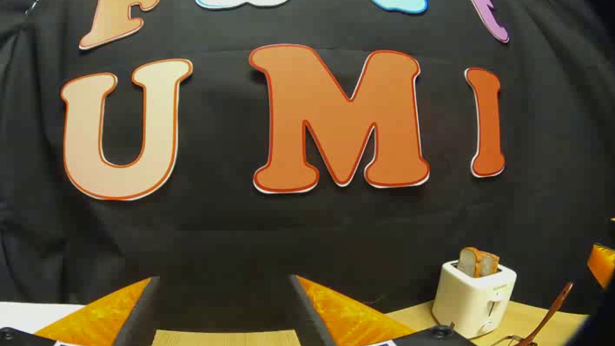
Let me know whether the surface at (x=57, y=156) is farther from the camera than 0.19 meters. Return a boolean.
true
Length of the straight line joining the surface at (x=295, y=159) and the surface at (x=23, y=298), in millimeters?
Looks like 768 millimeters.
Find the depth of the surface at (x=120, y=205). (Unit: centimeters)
Approximately 42.3 centimeters.
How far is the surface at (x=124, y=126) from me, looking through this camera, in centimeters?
It's roughly 42.9 centimeters from the lens.
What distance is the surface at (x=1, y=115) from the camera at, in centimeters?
Maybe 38.6 centimeters.
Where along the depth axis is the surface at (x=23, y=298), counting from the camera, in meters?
The surface at (x=23, y=298) sits about 0.340 meters away.
